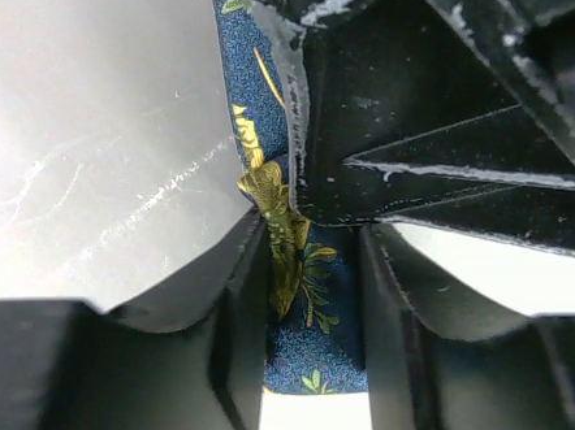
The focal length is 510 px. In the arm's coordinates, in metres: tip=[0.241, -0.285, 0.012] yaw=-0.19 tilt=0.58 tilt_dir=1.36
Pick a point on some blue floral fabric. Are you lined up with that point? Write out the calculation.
Blue floral fabric: pixel (315, 355)
Going straight down, the gripper lands at: (315, 206)
Error right in the image ≈ -0.001 m
Error up in the image ≈ -0.029 m
Image right, in the arm's axes = (cos(yaw), sin(yaw)) = (cos(-0.19), sin(-0.19)) = (0.982, -0.189)
Image up, in the arm's axes = (-sin(yaw), cos(yaw)) = (0.189, 0.982)
Move = error right × image right + error up × image up = -0.001 × (0.982, -0.189) + (-0.029) × (0.189, 0.982) = (-0.006, -0.028) m
Target = tip + move = (0.241, -0.285) + (-0.006, -0.028) = (0.235, -0.313) m
Length of the move = √((-0.006)² + (-0.028)²) = 0.029 m
Lined up (within 0.02 m)? 0.029 ≥ 0.02, so no
